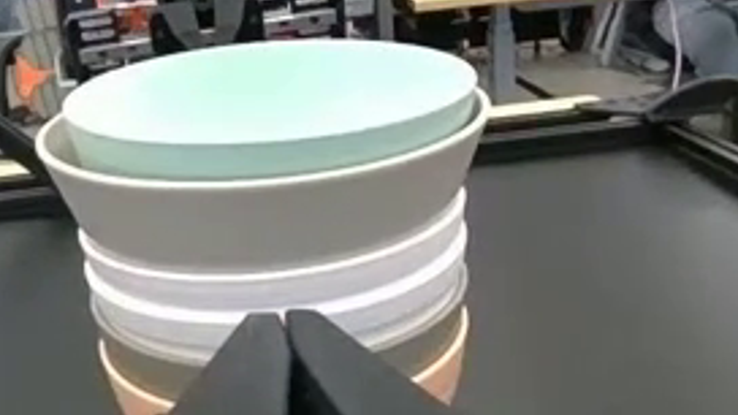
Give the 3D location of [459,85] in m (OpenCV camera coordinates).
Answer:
(0.030, -0.043, 0.322)

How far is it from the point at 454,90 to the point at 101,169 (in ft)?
0.410

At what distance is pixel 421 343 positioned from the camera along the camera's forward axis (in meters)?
0.325

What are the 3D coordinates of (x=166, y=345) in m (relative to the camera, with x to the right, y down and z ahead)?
(-0.071, 0.049, 0.303)

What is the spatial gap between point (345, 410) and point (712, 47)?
2.934 m

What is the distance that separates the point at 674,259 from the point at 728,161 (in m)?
0.164

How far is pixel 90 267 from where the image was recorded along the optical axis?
1.028 ft

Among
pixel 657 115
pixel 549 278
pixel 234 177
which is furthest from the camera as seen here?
pixel 657 115

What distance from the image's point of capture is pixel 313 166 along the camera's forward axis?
0.901 ft

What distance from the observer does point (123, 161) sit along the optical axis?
27.7 centimetres

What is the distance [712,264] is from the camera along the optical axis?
56.9 centimetres

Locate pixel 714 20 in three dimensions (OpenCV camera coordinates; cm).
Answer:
(97.3, -54.3, 278.1)

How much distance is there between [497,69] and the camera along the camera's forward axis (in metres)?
3.079

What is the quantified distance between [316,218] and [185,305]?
0.056m

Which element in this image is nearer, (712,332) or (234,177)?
(234,177)

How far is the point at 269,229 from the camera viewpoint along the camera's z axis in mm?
280

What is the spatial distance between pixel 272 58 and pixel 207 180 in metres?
0.098

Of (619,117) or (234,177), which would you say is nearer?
(234,177)

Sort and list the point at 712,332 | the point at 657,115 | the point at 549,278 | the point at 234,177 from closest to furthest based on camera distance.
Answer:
1. the point at 234,177
2. the point at 712,332
3. the point at 549,278
4. the point at 657,115

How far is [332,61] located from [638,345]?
0.234 meters

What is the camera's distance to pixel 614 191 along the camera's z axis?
690mm

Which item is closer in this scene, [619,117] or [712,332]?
[712,332]

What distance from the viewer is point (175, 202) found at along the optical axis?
0.272 m
